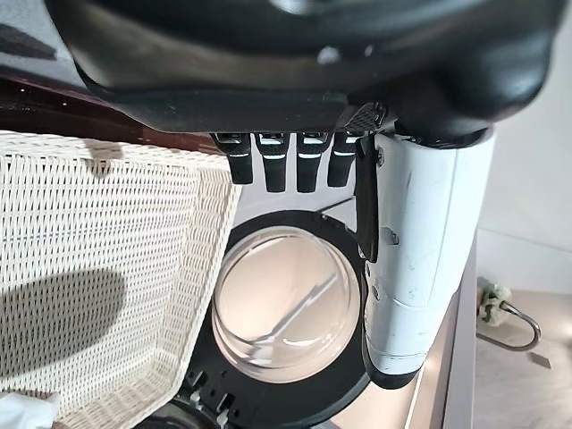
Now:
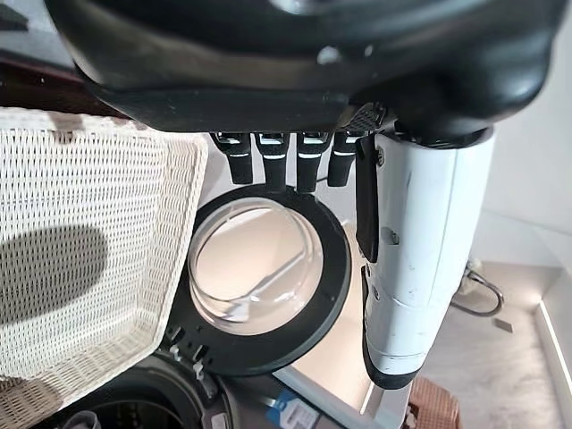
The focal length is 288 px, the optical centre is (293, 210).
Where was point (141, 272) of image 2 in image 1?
[163, 309]
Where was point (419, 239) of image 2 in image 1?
on the gripper
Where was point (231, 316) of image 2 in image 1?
[254, 359]
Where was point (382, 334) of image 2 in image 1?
on the gripper
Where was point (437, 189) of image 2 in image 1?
on the gripper
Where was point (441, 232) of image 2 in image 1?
on the gripper
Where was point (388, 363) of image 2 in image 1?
on the gripper
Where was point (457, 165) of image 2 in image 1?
on the gripper
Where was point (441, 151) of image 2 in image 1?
on the gripper
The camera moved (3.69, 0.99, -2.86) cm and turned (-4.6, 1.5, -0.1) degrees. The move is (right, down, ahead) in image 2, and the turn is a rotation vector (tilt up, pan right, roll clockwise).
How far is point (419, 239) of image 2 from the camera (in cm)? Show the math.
Same point in image 1: it moves with the camera, so can't triangulate
Estimated depth: about 6.9 cm
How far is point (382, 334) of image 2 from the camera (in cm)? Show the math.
Same point in image 1: it moves with the camera, so can't triangulate
Estimated depth: about 8.9 cm
